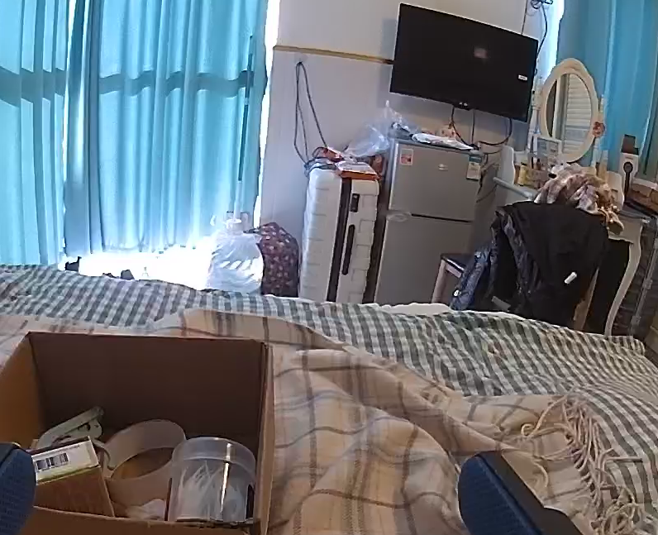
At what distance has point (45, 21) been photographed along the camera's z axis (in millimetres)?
1663

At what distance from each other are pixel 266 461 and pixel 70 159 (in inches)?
92.76

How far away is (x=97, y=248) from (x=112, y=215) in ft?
0.62

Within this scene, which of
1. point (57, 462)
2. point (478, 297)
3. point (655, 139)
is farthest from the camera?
point (655, 139)

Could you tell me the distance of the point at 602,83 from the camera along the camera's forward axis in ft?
7.73

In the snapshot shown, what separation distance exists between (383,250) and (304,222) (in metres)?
0.42

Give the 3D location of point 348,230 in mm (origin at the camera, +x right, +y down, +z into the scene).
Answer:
(81, -153, 2097)

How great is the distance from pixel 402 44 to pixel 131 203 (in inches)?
60.63

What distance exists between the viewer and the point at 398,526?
14.79 inches

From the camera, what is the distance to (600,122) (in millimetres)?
2348

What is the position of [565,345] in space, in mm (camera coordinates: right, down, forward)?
(354, 108, 695)

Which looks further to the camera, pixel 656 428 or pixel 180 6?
pixel 180 6

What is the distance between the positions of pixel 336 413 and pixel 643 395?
0.41 m

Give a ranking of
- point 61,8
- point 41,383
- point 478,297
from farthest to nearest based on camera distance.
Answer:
point 61,8 → point 478,297 → point 41,383

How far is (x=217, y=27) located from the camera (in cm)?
223.6

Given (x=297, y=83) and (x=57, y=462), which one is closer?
(x=57, y=462)

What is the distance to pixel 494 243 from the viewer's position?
151.6 cm

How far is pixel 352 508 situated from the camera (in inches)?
14.76

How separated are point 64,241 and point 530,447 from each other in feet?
8.01

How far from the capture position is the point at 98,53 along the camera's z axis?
7.003 ft

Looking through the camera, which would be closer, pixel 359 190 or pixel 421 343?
pixel 421 343

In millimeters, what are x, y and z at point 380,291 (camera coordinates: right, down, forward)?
(226, 102, 2218)

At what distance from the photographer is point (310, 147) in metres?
2.38
